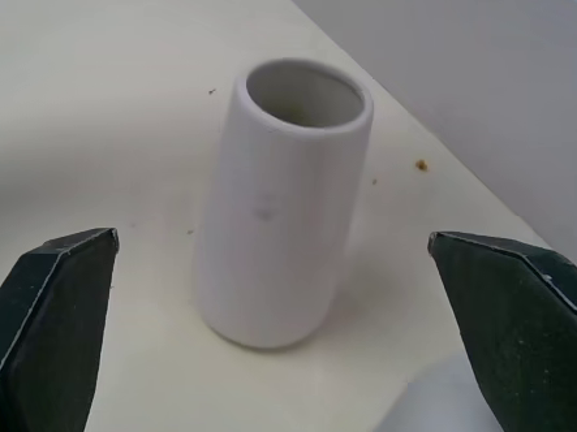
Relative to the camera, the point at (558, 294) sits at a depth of 73mm.
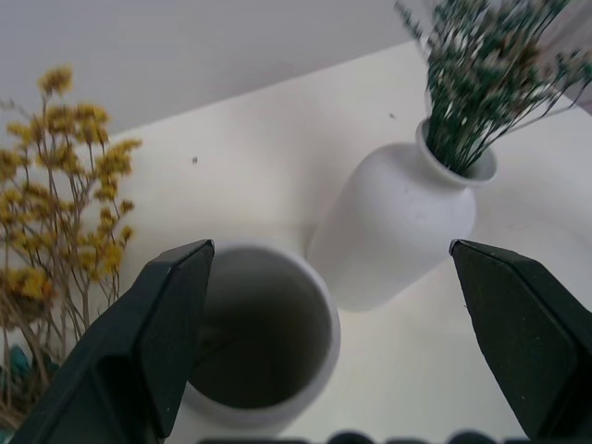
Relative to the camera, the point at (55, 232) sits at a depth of 209mm.
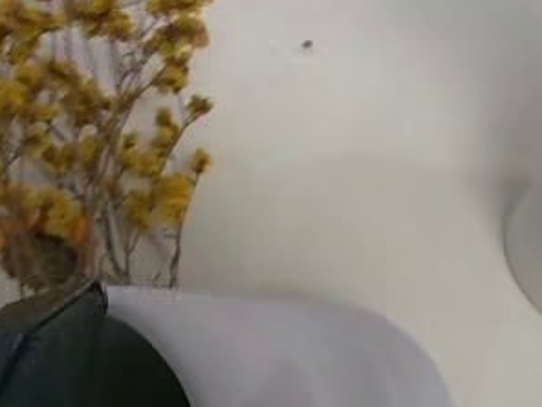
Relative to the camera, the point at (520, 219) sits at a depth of 297mm.
